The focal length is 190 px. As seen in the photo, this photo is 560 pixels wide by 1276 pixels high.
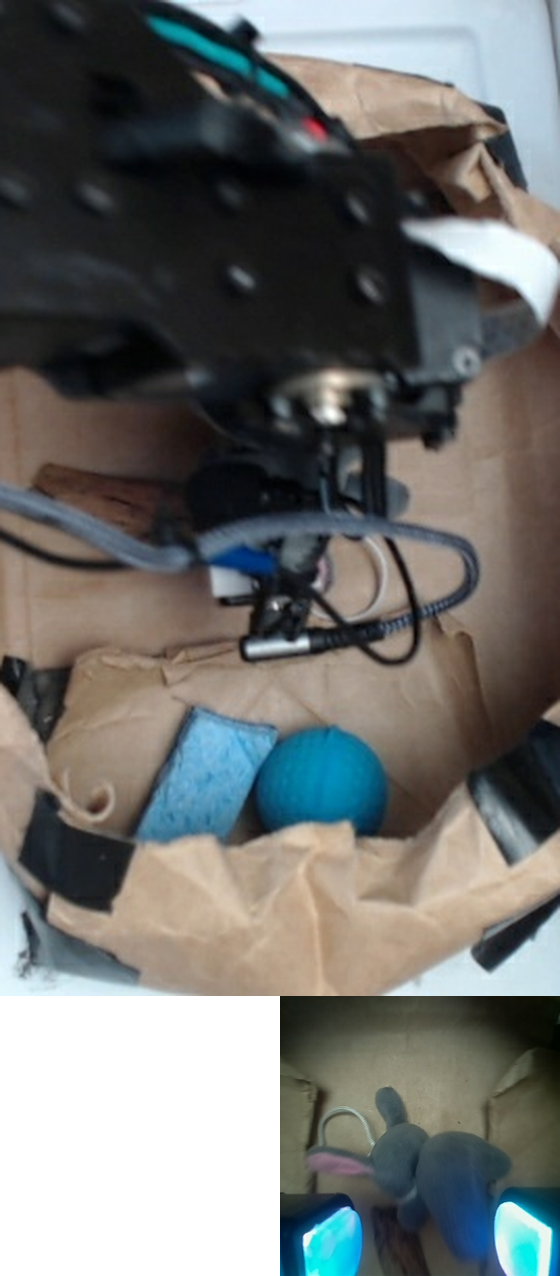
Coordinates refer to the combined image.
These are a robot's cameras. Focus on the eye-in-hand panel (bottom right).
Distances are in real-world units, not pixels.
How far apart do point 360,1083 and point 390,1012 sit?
1.70 inches

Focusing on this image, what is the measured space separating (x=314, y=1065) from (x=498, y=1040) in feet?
0.36

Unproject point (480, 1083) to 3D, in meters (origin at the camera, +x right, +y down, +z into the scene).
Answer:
(0.036, -0.031, 0.114)

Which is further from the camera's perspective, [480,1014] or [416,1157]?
[480,1014]

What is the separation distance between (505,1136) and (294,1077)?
0.380 ft

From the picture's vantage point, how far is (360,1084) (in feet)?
0.36

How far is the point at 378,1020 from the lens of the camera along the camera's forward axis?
0.348ft

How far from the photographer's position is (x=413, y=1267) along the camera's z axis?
108 millimetres

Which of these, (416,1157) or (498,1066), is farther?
(498,1066)

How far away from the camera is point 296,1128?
103 millimetres

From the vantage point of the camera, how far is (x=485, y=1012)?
10.8 cm

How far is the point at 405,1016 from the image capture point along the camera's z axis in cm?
10.6

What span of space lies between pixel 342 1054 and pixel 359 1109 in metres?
0.03

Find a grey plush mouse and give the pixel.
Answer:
[442,1171]

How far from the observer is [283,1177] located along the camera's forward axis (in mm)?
103

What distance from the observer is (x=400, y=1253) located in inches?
4.27

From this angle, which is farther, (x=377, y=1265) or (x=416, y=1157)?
(x=377, y=1265)

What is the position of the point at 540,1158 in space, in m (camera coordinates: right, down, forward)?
(0.073, 0.014, 0.114)
